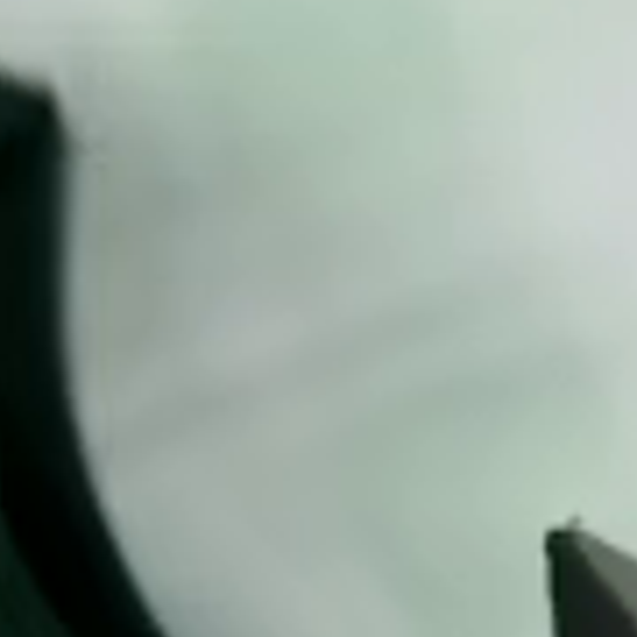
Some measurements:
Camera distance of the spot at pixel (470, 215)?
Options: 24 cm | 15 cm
24 cm
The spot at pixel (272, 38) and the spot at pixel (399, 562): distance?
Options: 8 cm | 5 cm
8 cm
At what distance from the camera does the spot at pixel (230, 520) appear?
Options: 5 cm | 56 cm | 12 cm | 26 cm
26 cm
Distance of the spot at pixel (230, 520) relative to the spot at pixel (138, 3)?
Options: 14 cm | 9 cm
9 cm
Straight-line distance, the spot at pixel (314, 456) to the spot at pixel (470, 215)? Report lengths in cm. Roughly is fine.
4 cm
